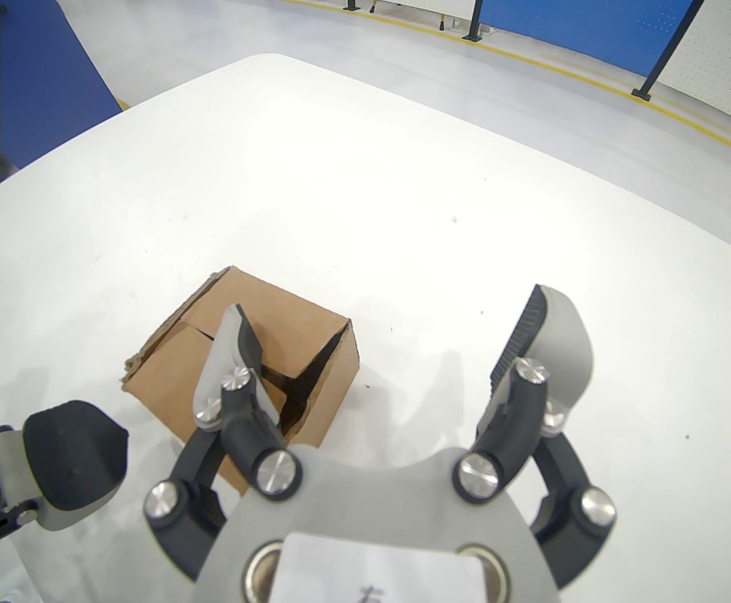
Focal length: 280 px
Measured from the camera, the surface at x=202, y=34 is 2.493 m away.
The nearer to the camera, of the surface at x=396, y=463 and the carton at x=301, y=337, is the carton at x=301, y=337.
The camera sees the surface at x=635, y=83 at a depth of 1.961 m.
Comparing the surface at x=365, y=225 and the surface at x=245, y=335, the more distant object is the surface at x=365, y=225.
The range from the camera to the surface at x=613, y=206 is 0.304 m.
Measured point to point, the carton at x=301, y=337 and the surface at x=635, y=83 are 3.239 m apart.
